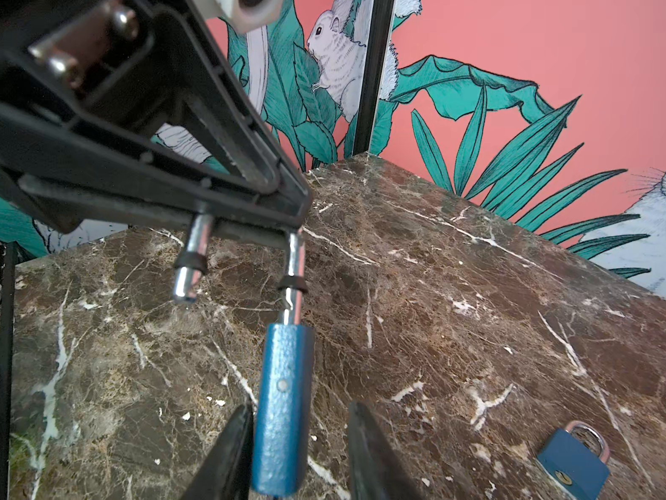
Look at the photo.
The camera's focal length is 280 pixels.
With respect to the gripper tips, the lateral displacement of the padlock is 227 mm right.
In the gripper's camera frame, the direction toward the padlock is down.
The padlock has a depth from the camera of 232 mm.
